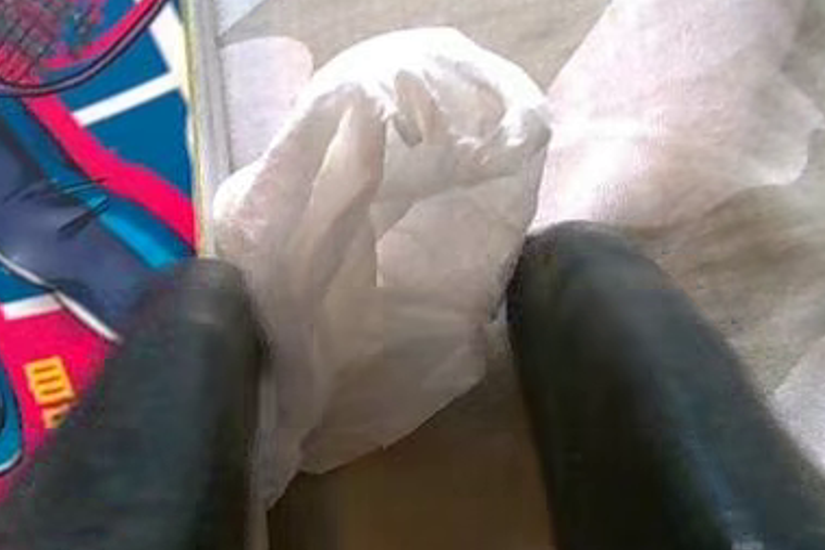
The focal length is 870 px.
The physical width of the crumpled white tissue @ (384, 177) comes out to 3 cm.
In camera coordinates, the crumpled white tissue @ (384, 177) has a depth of 9 cm.
